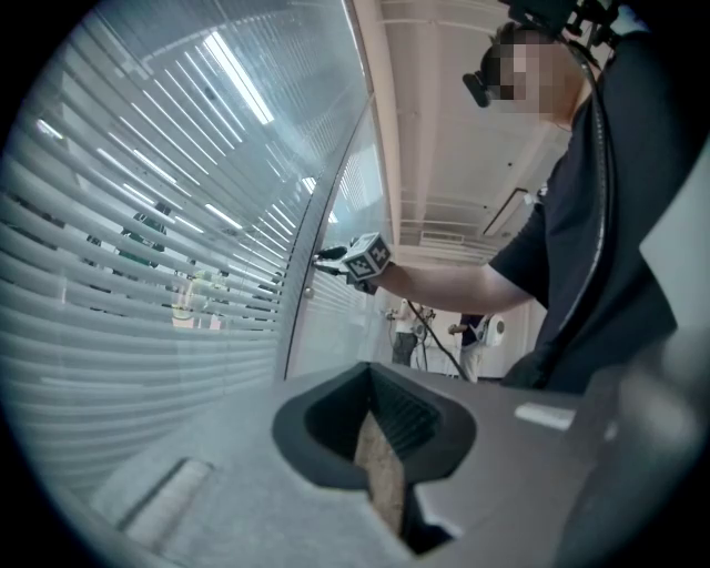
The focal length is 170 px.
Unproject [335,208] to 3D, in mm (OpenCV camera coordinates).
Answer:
(-82, -269, 585)

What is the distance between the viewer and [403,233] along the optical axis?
419.2 cm

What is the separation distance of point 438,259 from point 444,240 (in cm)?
44.4

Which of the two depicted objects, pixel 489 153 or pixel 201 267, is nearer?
pixel 201 267

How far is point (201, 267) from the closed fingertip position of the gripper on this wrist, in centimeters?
26.4

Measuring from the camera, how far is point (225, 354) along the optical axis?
0.239m

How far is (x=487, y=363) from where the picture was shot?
3.131 m

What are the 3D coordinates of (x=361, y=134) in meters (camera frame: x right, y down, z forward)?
(0.017, -0.780, 0.726)

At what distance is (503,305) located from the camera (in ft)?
1.010

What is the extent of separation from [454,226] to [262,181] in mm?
4197

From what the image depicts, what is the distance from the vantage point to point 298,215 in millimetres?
408

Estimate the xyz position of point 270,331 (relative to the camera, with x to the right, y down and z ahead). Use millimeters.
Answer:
(-200, 115, 349)

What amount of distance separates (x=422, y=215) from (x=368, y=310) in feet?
9.827

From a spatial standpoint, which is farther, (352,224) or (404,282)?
(352,224)

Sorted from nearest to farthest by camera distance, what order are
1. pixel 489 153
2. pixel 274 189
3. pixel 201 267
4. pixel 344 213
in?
pixel 201 267 < pixel 274 189 < pixel 344 213 < pixel 489 153

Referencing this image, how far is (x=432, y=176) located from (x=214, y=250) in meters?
3.235

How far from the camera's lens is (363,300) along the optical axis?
3.774ft

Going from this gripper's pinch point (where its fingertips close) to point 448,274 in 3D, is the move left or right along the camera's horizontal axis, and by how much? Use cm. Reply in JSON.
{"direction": "right", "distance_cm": 19.8}

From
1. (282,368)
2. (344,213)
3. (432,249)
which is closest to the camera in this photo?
(282,368)

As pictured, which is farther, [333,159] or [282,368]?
[333,159]

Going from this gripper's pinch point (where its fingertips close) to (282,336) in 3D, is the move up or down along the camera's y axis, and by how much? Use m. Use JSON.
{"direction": "down", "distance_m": 0.085}

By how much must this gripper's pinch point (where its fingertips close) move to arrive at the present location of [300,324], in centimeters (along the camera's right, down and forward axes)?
(-16.2, 6.3, 31.7)

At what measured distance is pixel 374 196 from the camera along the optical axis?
1171mm

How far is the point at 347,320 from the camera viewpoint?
85.3 centimetres

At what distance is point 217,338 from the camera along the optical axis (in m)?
0.226

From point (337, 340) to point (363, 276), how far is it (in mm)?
471

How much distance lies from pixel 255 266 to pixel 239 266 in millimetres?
39
